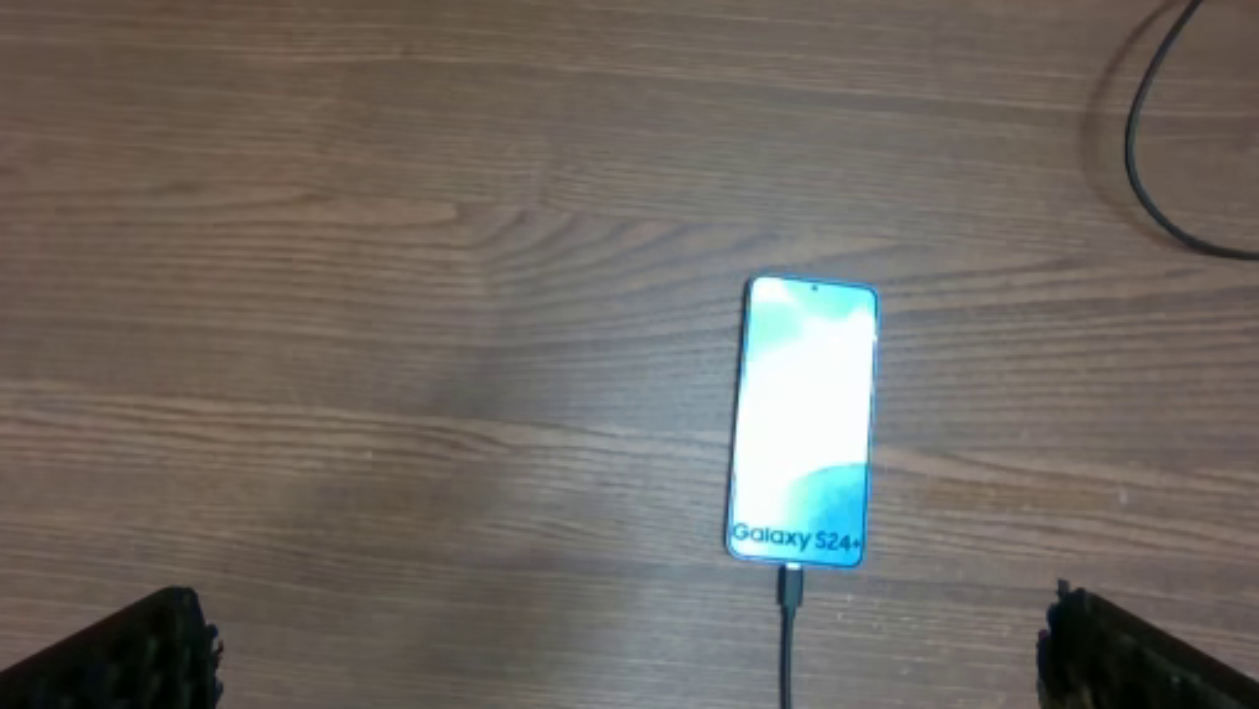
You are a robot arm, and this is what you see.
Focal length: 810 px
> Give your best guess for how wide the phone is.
74 millimeters
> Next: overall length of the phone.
155 millimeters
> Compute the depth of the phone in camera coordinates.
453 millimeters
